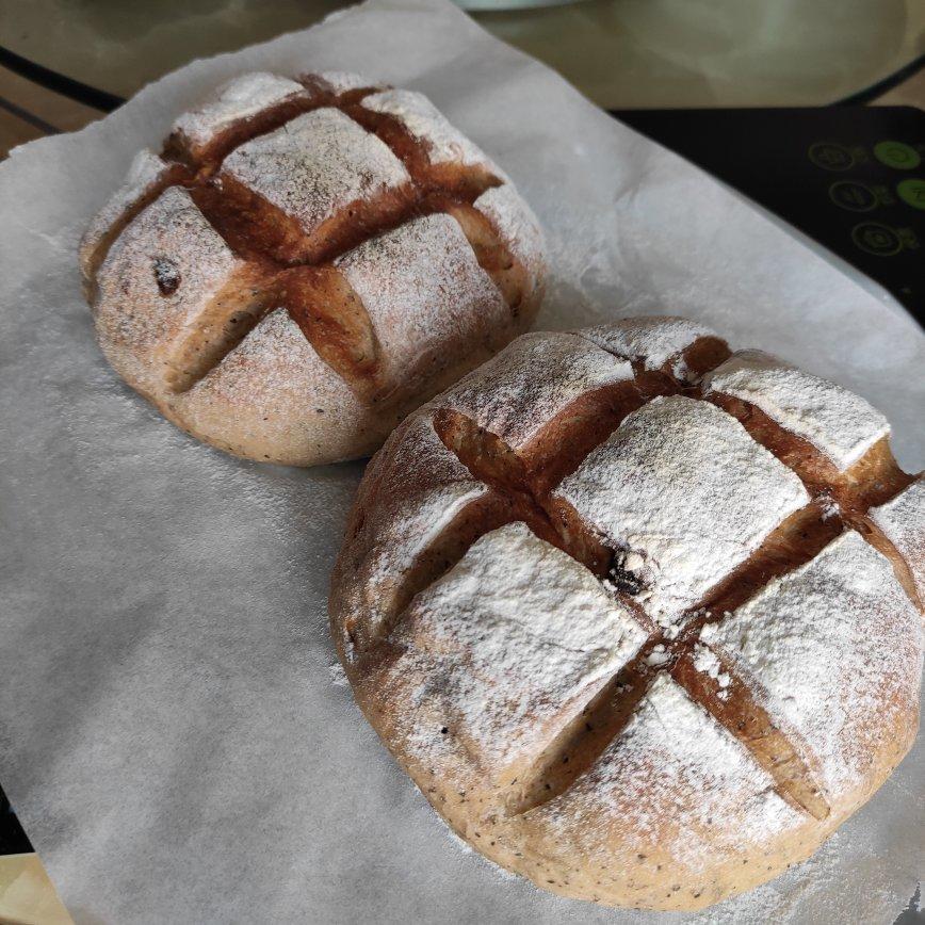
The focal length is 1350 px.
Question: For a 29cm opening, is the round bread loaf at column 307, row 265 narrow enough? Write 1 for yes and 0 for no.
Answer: 1

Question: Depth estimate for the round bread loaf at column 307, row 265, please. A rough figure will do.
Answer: Roughly 45cm

